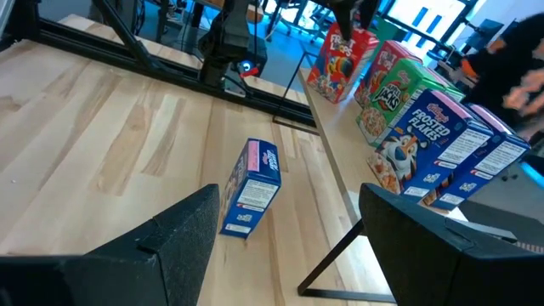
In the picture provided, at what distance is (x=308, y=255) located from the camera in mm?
410

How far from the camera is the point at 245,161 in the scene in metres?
0.340

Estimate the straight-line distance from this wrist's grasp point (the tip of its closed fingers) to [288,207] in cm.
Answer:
36.8

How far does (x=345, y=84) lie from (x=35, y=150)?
480 millimetres

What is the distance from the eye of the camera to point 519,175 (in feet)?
12.955

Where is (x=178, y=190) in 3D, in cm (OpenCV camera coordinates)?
(-13.5, 5.9, 40.7)

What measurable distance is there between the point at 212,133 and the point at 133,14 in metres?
1.403

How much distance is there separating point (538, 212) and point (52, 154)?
4.455 metres

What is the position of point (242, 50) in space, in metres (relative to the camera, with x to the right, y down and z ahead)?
(-0.057, -0.212, 0.585)

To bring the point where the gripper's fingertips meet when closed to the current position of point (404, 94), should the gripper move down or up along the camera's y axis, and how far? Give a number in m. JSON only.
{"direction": "up", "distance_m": 0.097}

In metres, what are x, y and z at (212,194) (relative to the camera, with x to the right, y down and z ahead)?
(-0.020, 0.015, 0.095)

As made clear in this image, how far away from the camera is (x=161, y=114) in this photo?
0.525 meters

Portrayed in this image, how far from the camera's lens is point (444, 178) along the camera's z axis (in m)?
0.316

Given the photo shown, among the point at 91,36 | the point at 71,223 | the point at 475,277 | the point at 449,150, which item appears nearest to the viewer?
the point at 475,277

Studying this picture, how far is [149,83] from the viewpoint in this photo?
0.584 m

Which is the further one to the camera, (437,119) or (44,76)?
(44,76)

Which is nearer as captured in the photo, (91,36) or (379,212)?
(379,212)

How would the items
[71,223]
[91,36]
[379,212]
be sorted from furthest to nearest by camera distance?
1. [91,36]
2. [71,223]
3. [379,212]

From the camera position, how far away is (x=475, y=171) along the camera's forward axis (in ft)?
1.043

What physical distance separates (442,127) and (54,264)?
1.090 feet

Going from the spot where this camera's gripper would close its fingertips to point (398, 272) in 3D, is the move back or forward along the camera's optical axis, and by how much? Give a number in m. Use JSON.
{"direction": "back", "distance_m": 0.028}

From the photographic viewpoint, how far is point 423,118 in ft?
1.022

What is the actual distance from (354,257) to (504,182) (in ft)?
13.912

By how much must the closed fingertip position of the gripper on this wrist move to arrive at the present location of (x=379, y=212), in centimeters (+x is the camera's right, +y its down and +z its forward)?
(2.6, 0.2, -1.8)

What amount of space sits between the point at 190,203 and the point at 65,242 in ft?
0.988

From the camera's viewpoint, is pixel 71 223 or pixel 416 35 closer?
pixel 71 223

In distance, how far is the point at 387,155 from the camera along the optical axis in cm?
35.0
